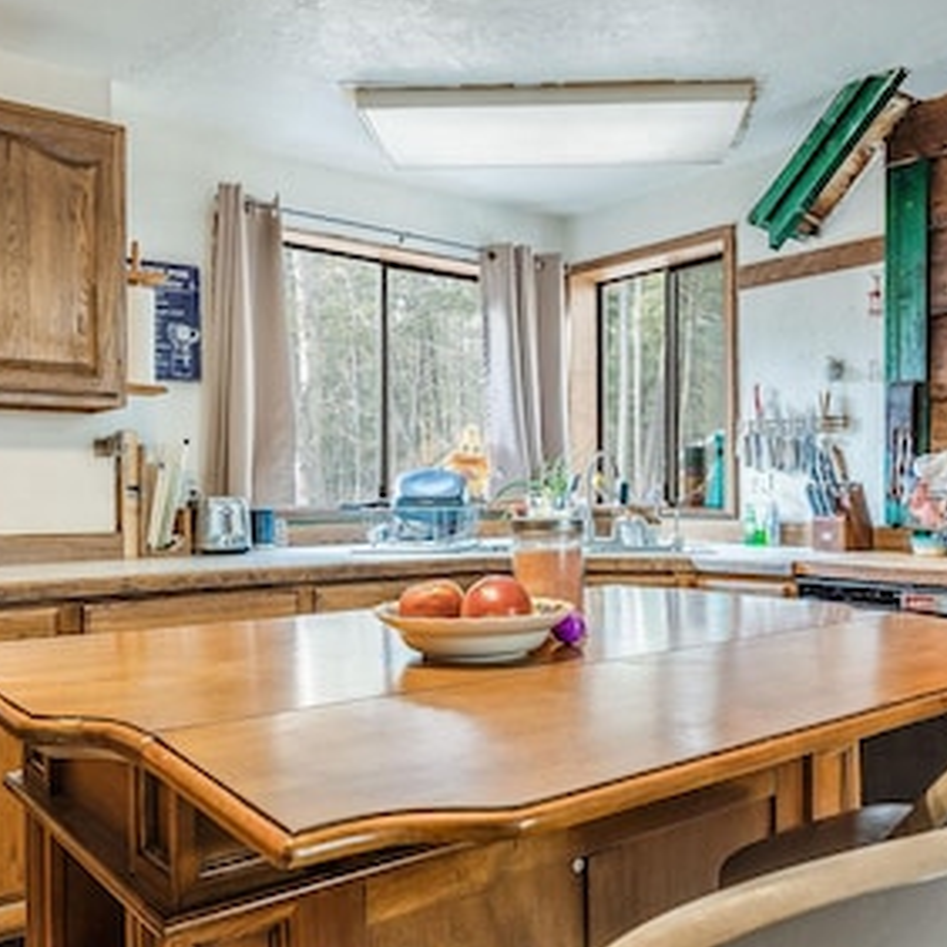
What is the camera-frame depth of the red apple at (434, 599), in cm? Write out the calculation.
Edges: (397, 599), (463, 599)
Actual size parallel to the image plane ≈ 9.1 cm
Apparent size = 463 − 397 = 66 px
Focal length ≈ 1030 px
Distance from the camera = focal length × actual size ÷ apparent size = 1030 × 9.1 ÷ 66 = 142.0 cm
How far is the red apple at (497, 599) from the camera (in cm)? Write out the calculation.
Edges: (461, 603), (533, 600)
Actual size parallel to the image plane ≈ 9.8 cm
Apparent size = √((533 − 461)² + (603 − 600)²) = 72 px
Distance from the camera = focal length × actual size ÷ apparent size = 1030 × 9.8 ÷ 72 = 140.2 cm
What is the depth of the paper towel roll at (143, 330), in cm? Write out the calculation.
Edges: (142, 285), (141, 387)
Actual size parallel to the image plane ≈ 32.6 cm
Apparent size = √((142 − 141)² + (387 − 285)²) = 102 px
Distance from the camera = focal length × actual size ÷ apparent size = 1030 × 32.6 ÷ 102 = 329.2 cm
